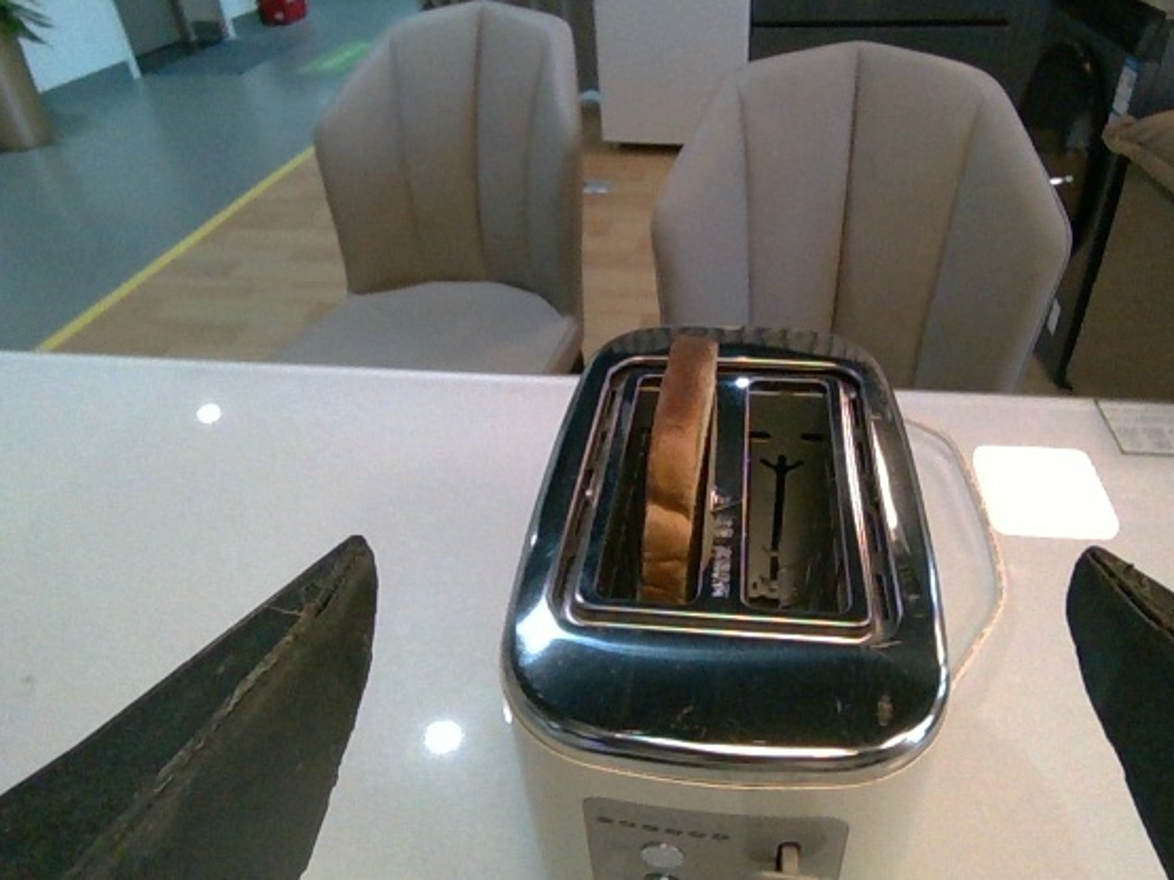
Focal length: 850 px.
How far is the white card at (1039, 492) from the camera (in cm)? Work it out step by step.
True span ≈ 9.2 cm
Edges: (981, 490), (1108, 495)
Span in pixels = sqrt((1108 - 981)^2 + (495 - 490)^2) = 127 px
Distance from the camera = focal length * true span / span in pixels = 850 * 9.2 / 127 = 61.6 cm
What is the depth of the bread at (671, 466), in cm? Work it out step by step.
True span ≈ 2.1 cm
Edges: (649, 464), (703, 471)
Span in pixels = sqrt((703 - 649)^2 + (471 - 464)^2) = 54 px
Distance from the camera = focal length * true span / span in pixels = 850 * 2.1 / 54 = 33.1 cm
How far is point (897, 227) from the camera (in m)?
1.070
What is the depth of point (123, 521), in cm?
61.6
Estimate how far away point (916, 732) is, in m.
0.247
